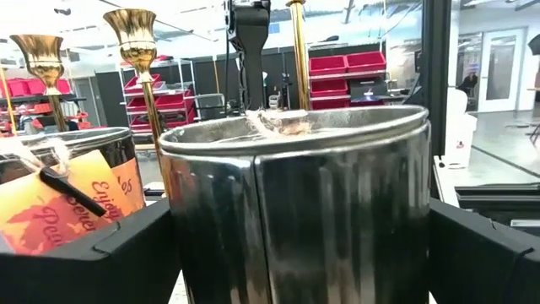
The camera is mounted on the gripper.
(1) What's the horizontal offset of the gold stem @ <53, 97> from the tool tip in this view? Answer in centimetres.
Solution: Probably 19.6 cm left.
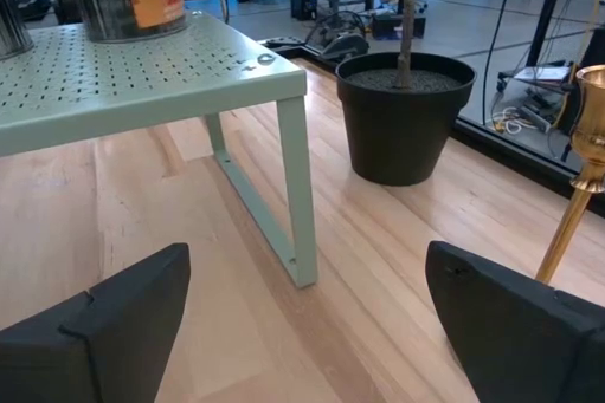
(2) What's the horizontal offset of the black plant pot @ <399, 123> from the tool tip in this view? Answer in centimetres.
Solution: Probably 9.2 cm right.
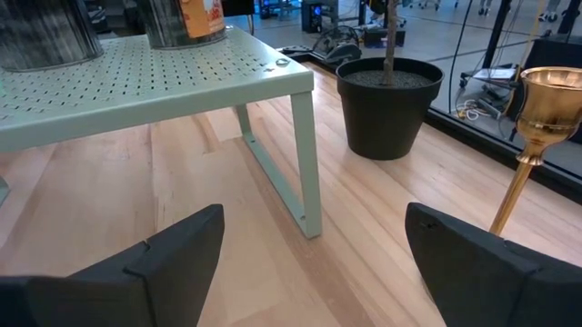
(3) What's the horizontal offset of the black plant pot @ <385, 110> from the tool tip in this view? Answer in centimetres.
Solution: Probably 9.1 cm right.
